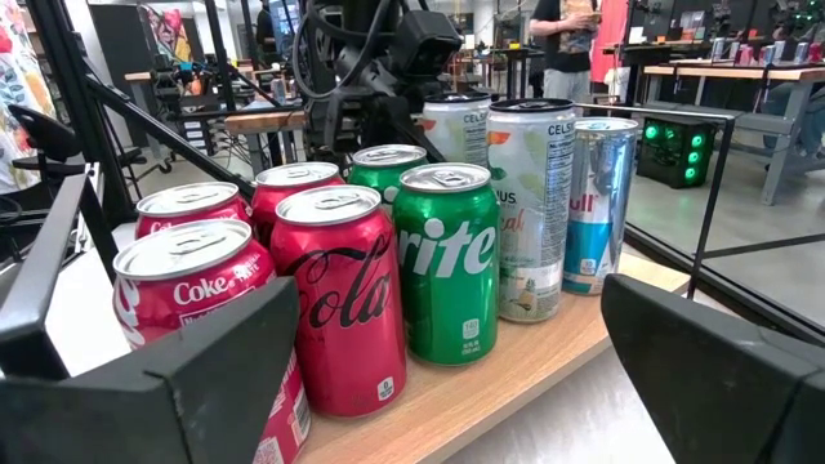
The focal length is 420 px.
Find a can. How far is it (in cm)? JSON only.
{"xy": [445, 212], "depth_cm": 23.3}
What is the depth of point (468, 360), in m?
0.277
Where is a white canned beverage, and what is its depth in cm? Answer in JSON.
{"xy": [531, 129], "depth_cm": 25.7}
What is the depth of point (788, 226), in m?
2.743
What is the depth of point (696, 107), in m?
3.278
